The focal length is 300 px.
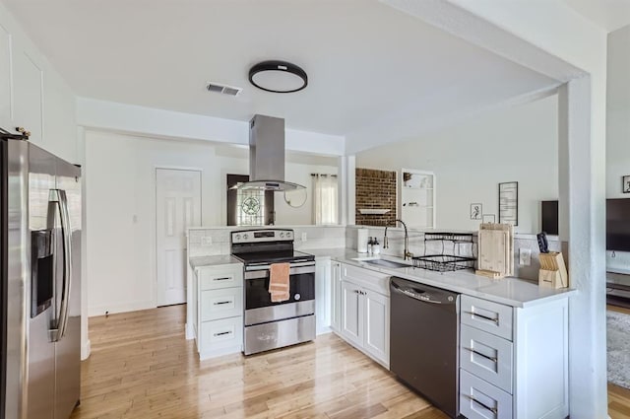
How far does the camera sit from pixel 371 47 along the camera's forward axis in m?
1.88

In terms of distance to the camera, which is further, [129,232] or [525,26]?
[129,232]

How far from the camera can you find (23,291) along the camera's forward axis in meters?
1.28

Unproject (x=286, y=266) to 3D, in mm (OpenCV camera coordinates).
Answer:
(-273, 555, 2945)

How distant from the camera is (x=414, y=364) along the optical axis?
2.17 m

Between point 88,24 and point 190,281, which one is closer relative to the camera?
point 88,24

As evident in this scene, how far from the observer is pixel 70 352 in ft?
6.11

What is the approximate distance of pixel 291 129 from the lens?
3703mm

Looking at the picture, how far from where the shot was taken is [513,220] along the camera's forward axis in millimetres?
5078

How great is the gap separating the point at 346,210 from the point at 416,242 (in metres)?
1.31

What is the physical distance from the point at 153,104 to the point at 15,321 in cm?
218

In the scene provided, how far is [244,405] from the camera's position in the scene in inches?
82.8

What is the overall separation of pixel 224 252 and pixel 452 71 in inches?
109

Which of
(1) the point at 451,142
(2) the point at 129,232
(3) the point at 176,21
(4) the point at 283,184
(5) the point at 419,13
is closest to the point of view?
(5) the point at 419,13

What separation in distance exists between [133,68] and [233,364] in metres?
2.50

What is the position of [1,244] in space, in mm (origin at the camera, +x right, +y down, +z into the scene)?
(-1246, 141, 1203)

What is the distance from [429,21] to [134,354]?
3.48 m

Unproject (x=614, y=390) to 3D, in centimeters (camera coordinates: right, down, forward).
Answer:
(220, 133, 223)

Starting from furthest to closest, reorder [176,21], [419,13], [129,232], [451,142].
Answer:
[451,142]
[129,232]
[176,21]
[419,13]

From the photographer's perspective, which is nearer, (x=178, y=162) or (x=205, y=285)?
(x=205, y=285)

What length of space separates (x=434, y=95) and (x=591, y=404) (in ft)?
7.92

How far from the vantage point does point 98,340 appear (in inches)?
126

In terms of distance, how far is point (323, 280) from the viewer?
330cm
